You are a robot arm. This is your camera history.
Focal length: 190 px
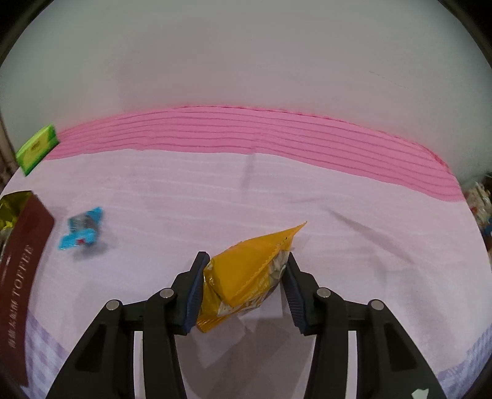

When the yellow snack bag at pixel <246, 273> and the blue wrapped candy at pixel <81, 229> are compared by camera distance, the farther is the blue wrapped candy.
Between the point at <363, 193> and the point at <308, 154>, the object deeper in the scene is the point at <308, 154>.
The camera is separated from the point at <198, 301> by 8.4 centimeters.
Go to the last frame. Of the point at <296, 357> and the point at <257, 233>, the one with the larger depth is the point at <257, 233>.
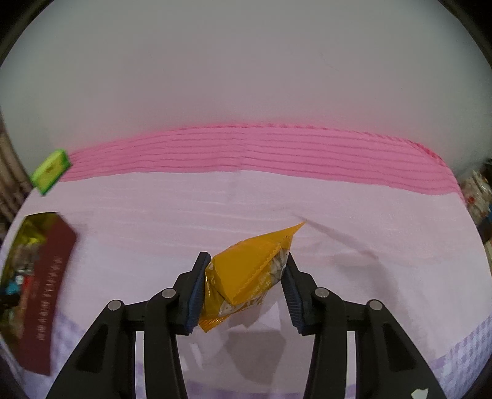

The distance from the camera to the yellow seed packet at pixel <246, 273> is 8.1 centimeters.
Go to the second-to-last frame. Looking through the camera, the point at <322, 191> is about 17.9 centimeters away.
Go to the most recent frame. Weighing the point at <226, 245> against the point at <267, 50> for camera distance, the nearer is the point at <226, 245>.
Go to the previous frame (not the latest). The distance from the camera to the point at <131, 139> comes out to 24.2 centimeters.
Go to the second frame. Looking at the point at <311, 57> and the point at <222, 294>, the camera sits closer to the point at <222, 294>.
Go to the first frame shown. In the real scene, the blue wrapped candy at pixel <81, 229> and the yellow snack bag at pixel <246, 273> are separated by 13.5 centimeters, point to point.
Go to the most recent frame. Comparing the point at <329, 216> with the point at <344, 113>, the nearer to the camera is the point at <329, 216>.
